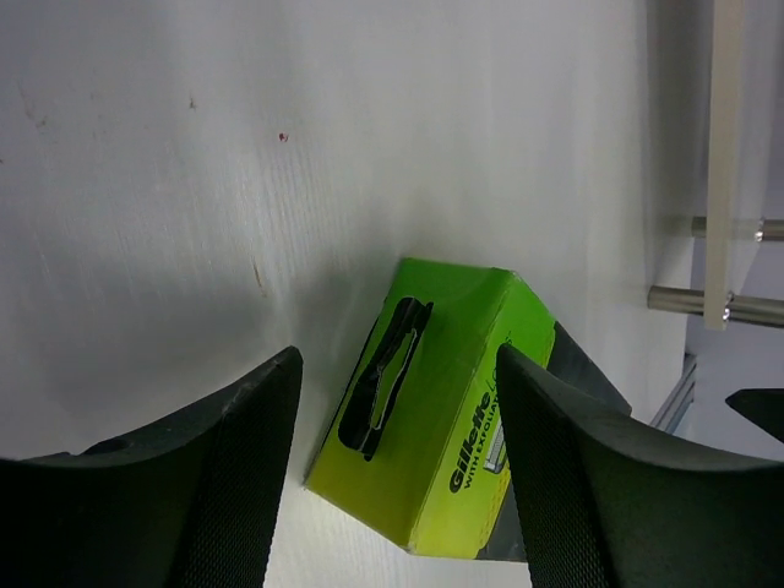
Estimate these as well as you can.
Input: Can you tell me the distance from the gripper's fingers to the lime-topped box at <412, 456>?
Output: Approx. 34 mm
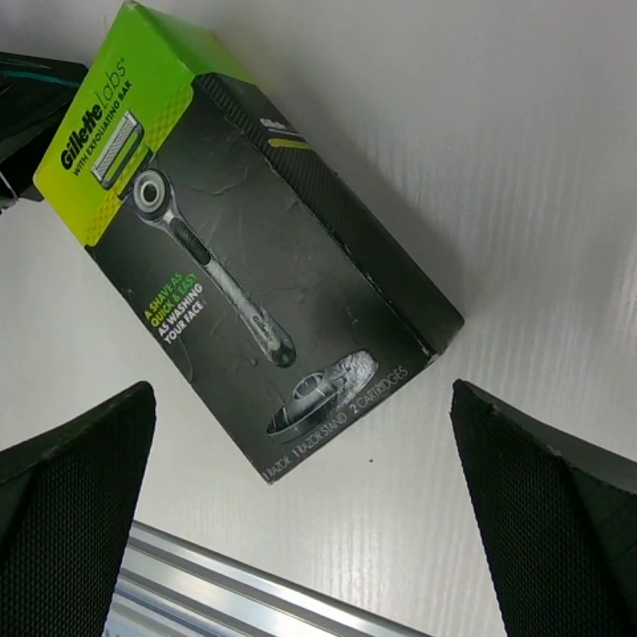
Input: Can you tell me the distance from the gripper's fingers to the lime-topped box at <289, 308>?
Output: Approx. 54 mm
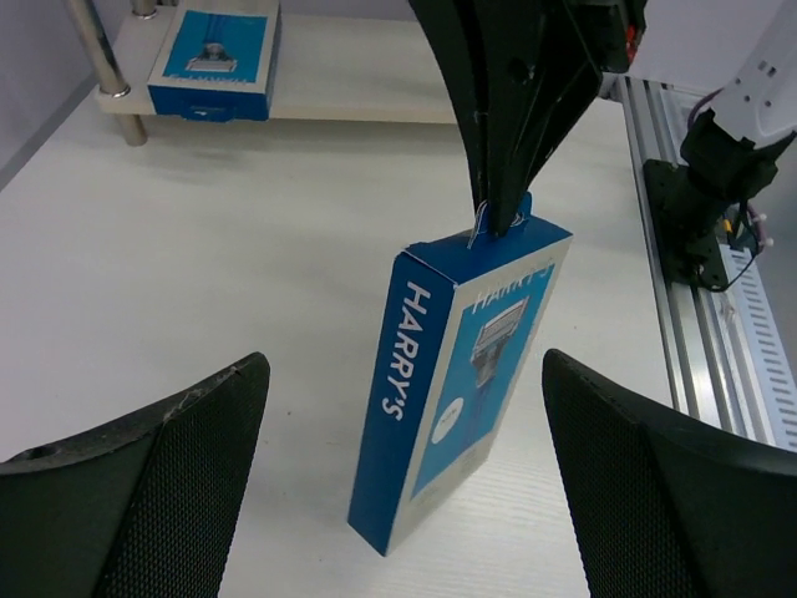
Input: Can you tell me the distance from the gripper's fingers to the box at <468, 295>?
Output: Approx. 64 mm
